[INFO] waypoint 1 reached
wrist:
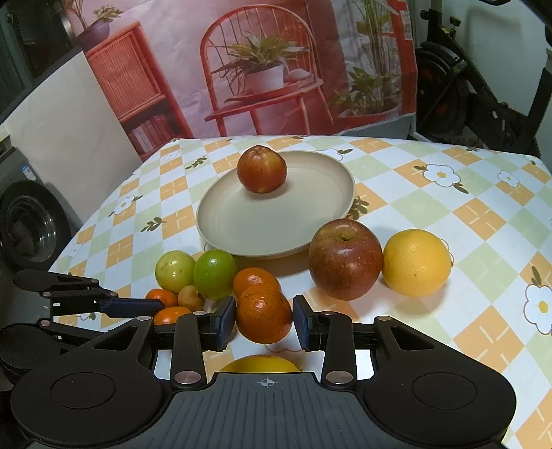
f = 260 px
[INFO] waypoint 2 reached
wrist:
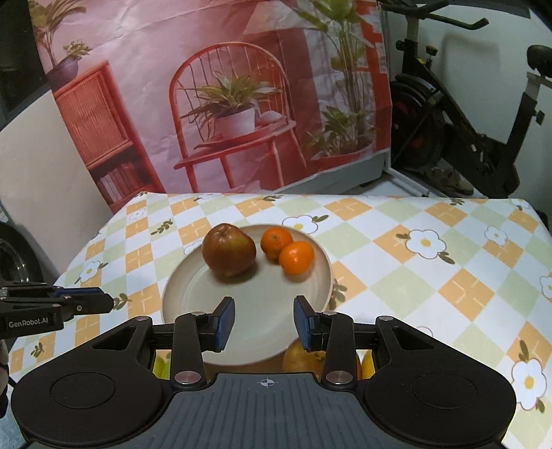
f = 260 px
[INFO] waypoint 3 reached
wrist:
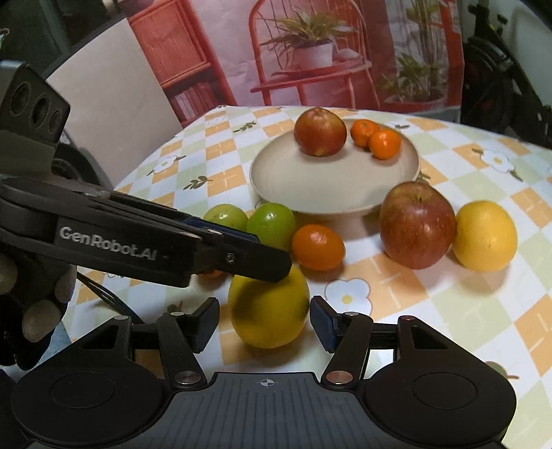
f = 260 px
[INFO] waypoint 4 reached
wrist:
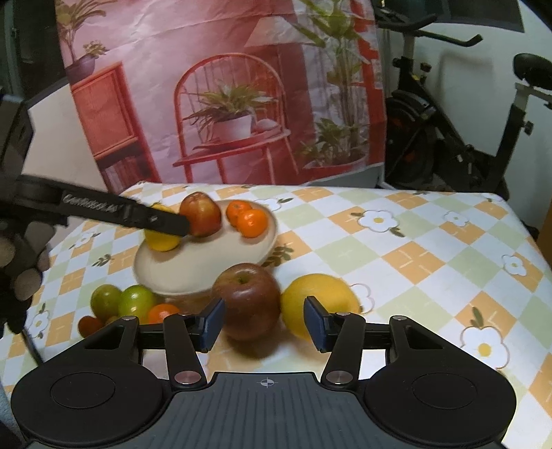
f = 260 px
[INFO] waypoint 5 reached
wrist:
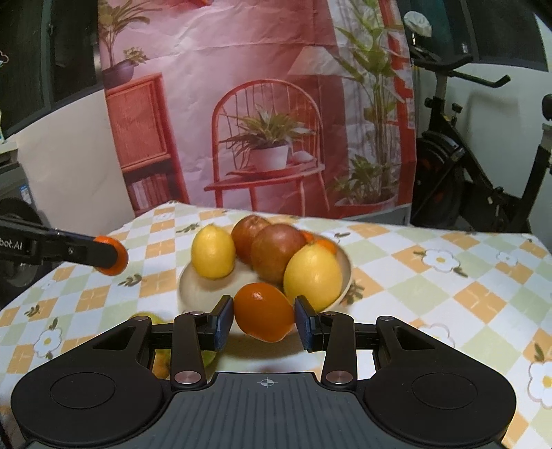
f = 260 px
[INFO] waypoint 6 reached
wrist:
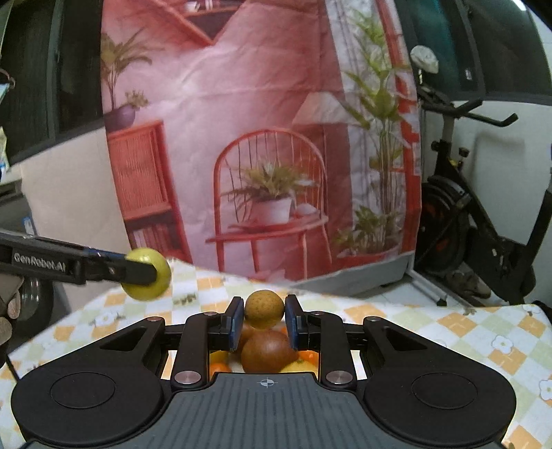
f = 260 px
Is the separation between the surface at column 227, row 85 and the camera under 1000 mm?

yes

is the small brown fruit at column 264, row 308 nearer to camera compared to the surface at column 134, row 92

yes

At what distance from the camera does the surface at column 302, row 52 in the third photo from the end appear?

~795 mm

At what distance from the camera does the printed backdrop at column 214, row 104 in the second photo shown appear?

~751 mm

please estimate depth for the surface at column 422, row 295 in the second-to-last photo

~242 mm

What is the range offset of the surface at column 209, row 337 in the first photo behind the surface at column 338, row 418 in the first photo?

~51 mm

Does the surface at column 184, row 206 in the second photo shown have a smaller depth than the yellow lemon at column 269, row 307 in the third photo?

no

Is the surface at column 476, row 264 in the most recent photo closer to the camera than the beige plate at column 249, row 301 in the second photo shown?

no

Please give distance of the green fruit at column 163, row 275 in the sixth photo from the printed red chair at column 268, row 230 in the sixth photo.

~757 mm

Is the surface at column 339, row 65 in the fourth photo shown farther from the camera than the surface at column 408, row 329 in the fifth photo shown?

yes

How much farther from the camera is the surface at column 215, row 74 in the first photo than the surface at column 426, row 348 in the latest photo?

665 mm

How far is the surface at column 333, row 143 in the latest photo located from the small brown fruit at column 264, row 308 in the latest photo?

~894 mm

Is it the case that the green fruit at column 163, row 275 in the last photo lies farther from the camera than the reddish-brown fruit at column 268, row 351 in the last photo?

no

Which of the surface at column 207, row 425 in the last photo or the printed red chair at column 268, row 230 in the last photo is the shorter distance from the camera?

the surface at column 207, row 425 in the last photo

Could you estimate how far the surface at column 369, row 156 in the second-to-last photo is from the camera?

~1003 mm

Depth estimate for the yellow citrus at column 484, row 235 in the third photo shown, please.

~132 mm

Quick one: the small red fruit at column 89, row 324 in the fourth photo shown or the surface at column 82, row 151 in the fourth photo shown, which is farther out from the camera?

the surface at column 82, row 151 in the fourth photo shown

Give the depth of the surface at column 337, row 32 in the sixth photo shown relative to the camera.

~732 mm

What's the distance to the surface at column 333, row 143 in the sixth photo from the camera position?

~891 mm

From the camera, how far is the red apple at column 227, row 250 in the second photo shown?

~293 mm

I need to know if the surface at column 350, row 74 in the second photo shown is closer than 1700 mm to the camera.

yes

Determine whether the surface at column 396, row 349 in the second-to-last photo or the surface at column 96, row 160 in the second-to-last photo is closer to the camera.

the surface at column 396, row 349 in the second-to-last photo

